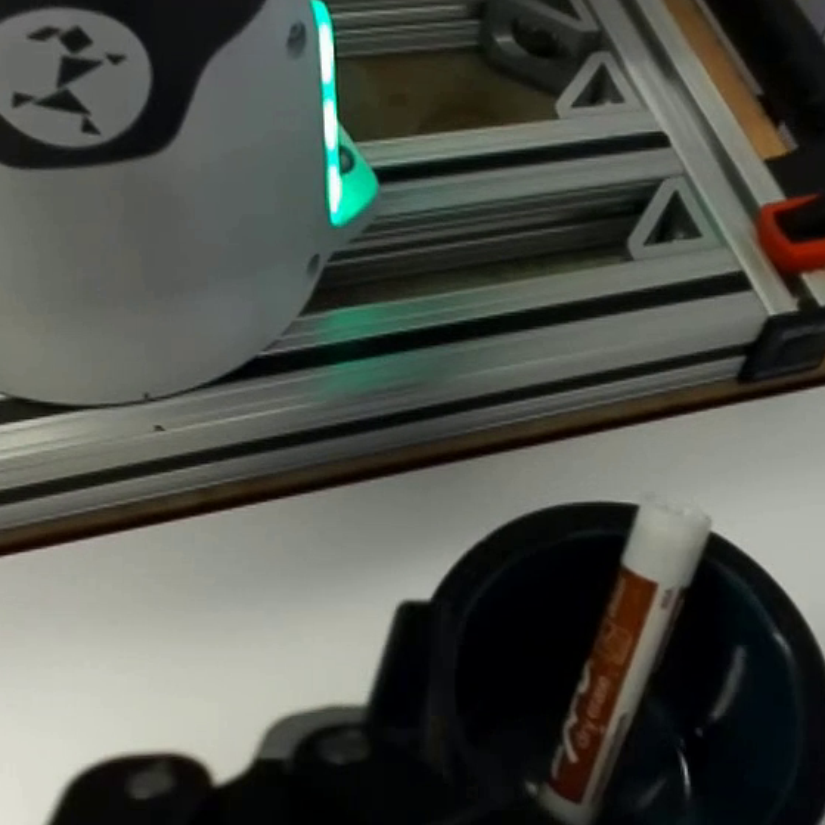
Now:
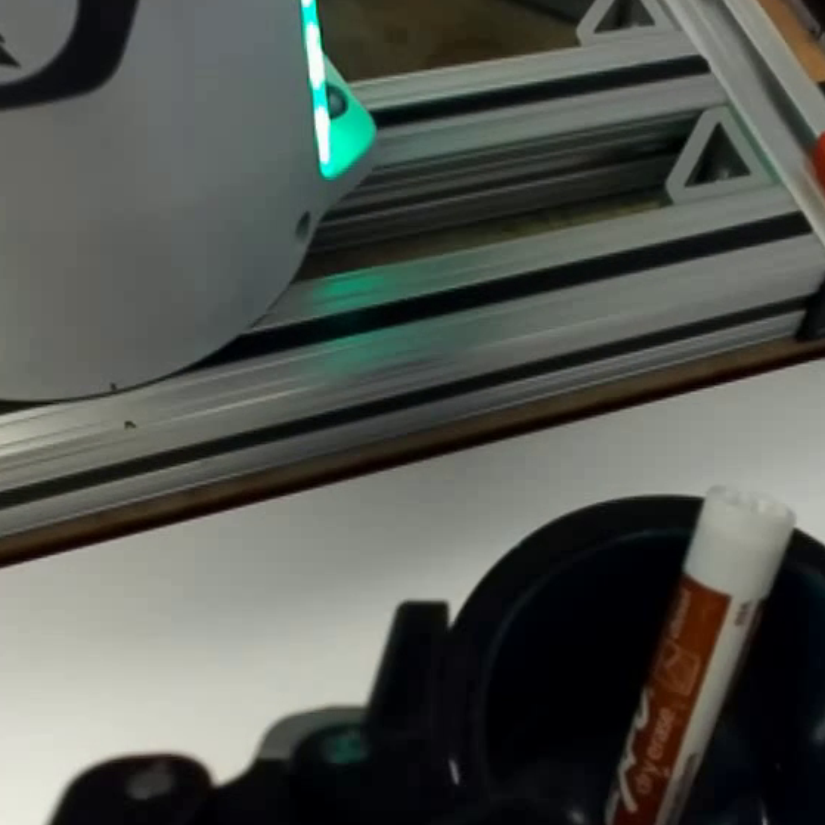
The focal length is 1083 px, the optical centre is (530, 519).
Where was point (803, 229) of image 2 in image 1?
[744, 286]
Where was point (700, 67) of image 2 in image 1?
[662, 141]
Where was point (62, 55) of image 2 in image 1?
[134, 126]
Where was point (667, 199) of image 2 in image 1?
[629, 255]
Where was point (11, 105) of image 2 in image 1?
[89, 163]
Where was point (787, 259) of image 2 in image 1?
[729, 311]
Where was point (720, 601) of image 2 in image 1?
[649, 587]
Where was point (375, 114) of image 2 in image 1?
[378, 171]
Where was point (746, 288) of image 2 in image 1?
[693, 335]
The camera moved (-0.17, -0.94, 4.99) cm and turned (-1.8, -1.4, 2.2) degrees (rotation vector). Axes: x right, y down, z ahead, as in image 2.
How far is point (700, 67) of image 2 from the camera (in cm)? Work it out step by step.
Same point in image 1: (662, 141)
Lens distortion: small
Corrected for the turn = (662, 141) rotated by (1.8, 1.4, -2.2) degrees = (675, 96)
Disparity in y = 96 - 67 = 29 px
Pixels from centre = 96 - 519 = -423 px
Depth = (focal length * move down - pixels from centre * move ahead) / disparity = (1083 * (-0.94) - (-423) * 4.99) / 29 = (-1018.02 - (-2110.77)) / 29 = 1092.75 / 29 = 37.7 cm
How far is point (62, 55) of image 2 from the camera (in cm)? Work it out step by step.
Same point in image 1: (134, 126)
Lens distortion: small
Corrected for the turn = (134, 126) rotated by (1.8, 1.4, -2.2) degrees = (144, 106)
Disparity in x = 144 - 62 = 82 px
Pixels from centre = 144 - 530 = -386 px
Depth = (focal length * move right - pixels from centre * move ahead) / disparity = (1083 * (-0.17) - (-386) * 4.99) / 82 = (-184.11 - (-1926.14)) / 82 = 1742.03 / 82 = 21.2 cm
